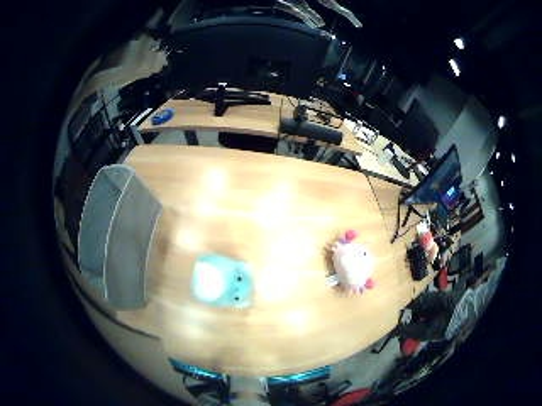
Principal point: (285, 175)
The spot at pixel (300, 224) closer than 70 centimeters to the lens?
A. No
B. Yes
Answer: B
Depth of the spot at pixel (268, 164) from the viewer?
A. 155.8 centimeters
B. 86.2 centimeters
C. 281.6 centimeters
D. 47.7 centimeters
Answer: D
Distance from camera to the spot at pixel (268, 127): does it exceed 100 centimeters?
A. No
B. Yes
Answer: A
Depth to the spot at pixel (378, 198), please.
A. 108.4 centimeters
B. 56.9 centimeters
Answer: B
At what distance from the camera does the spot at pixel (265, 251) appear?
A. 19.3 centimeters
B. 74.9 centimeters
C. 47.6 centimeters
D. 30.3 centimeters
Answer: D
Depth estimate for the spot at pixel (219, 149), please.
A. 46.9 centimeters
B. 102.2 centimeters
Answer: A
